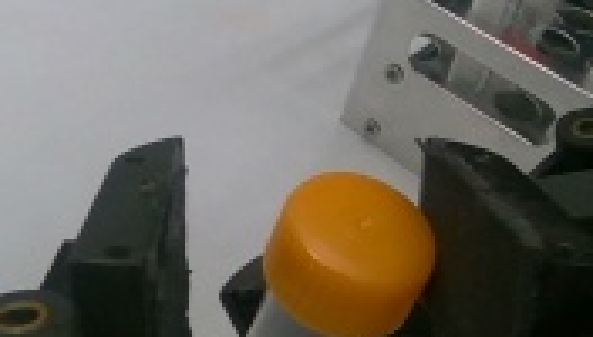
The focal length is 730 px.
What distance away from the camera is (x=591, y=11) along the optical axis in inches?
11.71

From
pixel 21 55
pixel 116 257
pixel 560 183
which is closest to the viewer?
pixel 116 257

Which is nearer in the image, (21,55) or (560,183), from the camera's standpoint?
(560,183)

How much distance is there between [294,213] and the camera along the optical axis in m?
0.097

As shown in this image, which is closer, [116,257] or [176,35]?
[116,257]

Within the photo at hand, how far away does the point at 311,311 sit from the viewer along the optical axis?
0.095 meters

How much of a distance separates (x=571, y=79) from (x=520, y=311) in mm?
209

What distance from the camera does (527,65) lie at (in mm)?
269

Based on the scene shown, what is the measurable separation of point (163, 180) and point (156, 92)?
9.43 inches

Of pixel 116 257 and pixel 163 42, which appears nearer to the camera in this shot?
pixel 116 257

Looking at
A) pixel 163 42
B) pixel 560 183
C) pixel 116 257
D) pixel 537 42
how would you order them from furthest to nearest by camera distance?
pixel 163 42
pixel 537 42
pixel 560 183
pixel 116 257

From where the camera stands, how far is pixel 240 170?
0.303 meters

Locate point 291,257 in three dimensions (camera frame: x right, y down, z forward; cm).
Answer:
(-0.1, 1.2, 9.5)

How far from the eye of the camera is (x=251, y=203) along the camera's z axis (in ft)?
0.955

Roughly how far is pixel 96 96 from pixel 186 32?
67 millimetres

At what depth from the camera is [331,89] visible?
0.352 meters

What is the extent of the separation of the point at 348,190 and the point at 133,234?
3.4cm

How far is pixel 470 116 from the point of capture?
0.293m

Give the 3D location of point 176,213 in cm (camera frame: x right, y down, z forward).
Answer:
(-1.5, 0.6, 9.2)

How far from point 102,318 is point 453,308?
0.045 metres

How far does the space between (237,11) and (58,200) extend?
0.158 metres

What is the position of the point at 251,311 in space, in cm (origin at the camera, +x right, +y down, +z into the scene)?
(-0.8, 2.5, 12.8)

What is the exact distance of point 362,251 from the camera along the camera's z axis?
9.4 cm
